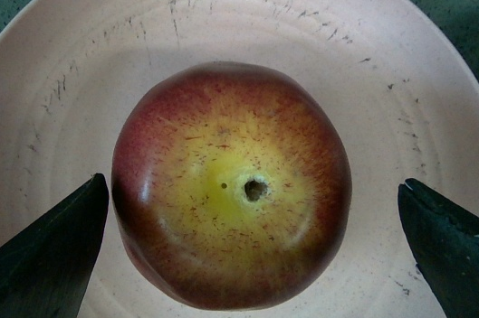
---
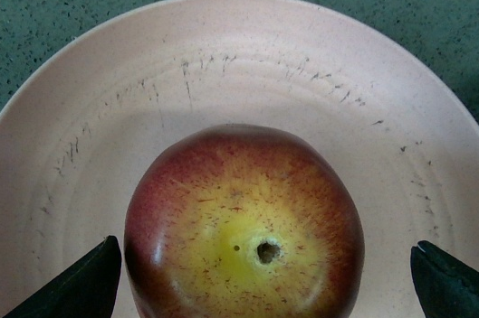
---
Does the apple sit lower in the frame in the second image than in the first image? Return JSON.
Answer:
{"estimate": "yes"}
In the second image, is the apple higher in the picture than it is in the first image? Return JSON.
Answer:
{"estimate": "no"}
